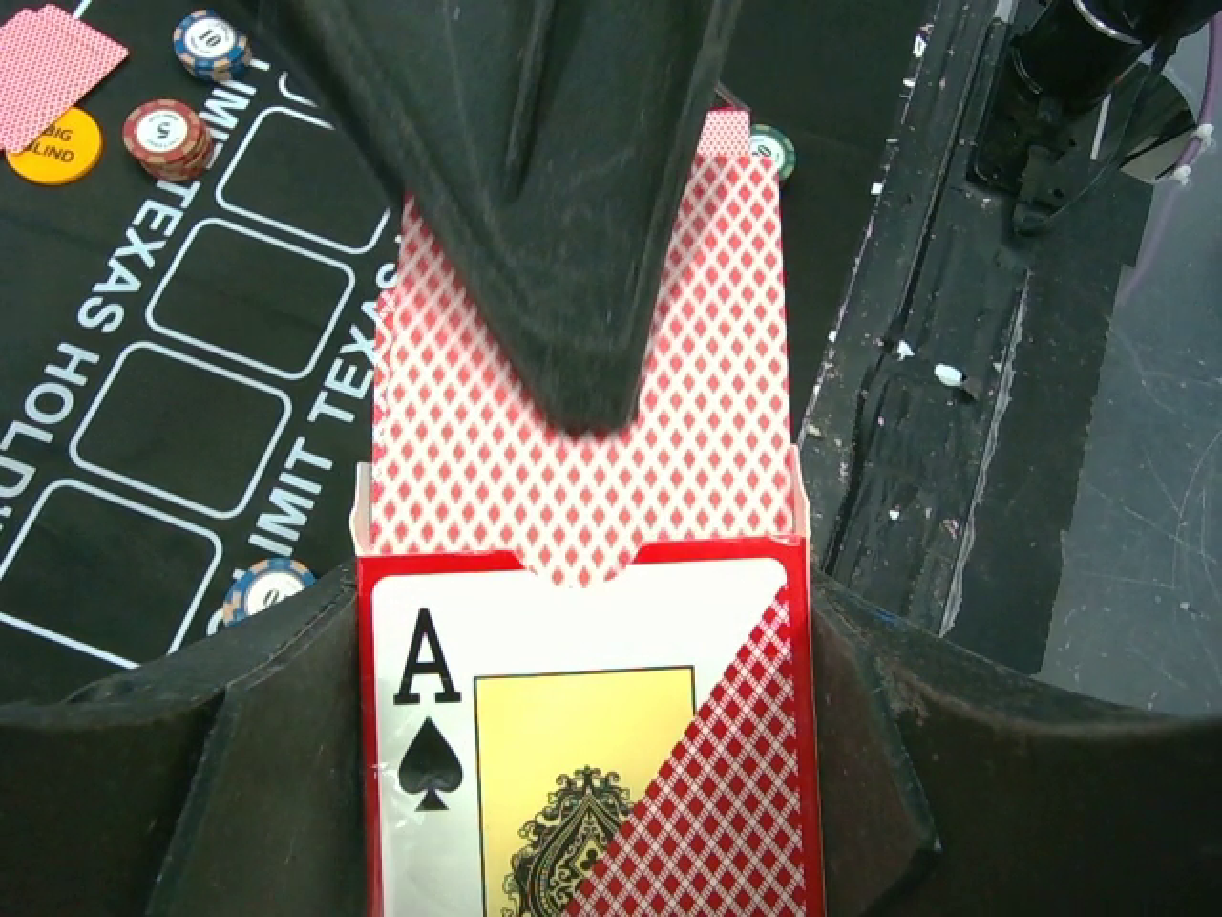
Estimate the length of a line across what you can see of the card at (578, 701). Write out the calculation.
True size ≈ 3.8 cm
Opposite edges: (573, 591), (587, 875)
Size in the image = √((587 − 573)² + (875 − 591)²) = 284 px
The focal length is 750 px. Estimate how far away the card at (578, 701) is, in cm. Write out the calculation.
Depth = focal length × true size ÷ size in the image = 750 × 3.8 ÷ 284 = 10.0 cm
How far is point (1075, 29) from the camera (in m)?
0.43
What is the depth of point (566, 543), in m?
0.11
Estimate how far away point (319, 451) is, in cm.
38.2
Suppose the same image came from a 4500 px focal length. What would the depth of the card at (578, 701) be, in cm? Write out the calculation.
Depth = focal length × true size ÷ size in the image = 4500 × 3.8 ÷ 284 = 60.2 cm
